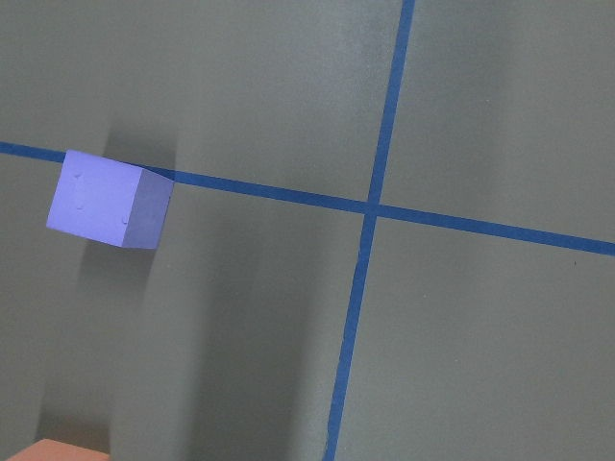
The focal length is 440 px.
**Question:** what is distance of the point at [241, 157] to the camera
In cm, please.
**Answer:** 38.1

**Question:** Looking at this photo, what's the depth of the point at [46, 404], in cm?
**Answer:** 37.8

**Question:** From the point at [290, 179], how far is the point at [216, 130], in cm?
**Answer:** 7.8

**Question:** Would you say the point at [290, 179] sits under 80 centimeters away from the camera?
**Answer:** yes

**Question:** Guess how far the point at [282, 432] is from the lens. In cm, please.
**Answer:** 36.2

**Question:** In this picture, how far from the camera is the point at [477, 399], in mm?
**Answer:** 352

